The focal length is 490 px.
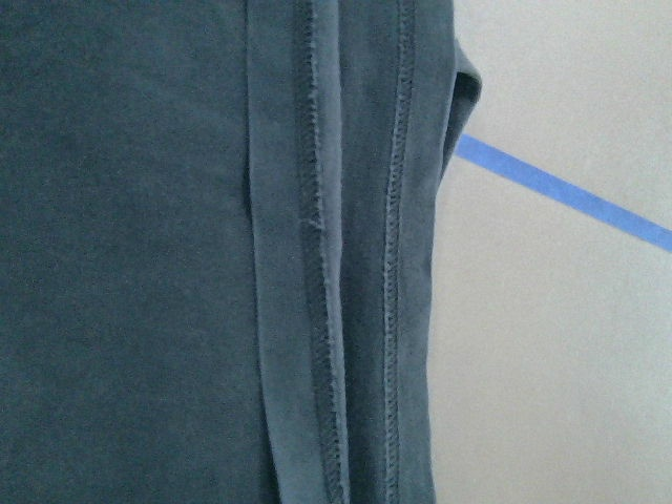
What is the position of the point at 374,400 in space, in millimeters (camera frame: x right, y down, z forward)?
(12, 51, 163)

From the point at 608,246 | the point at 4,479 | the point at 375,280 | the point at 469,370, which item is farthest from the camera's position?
the point at 608,246

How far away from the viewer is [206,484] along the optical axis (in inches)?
5.68

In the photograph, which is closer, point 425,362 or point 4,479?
point 4,479

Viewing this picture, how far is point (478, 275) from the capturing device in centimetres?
19.4

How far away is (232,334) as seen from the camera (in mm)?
151

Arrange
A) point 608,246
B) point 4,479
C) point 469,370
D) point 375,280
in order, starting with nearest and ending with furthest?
point 4,479, point 375,280, point 469,370, point 608,246

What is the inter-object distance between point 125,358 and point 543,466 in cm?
17.1

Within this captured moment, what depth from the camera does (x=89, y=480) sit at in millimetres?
135

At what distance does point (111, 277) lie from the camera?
140mm

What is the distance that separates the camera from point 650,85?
0.235 m

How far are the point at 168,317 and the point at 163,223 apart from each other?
0.028 meters

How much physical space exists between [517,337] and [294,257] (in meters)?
0.105

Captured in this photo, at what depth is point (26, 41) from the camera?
0.136 m

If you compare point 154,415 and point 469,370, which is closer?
point 154,415

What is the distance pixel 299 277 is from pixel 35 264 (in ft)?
0.243

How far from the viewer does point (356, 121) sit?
166mm

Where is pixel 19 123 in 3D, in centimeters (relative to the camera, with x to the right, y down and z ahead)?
(-8.8, -3.5, 13.5)

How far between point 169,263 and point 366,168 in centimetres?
7.2

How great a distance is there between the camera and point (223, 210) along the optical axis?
15.2cm

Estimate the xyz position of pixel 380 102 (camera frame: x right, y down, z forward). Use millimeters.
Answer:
(15, -51, 167)

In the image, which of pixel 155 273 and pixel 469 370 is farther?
pixel 469 370
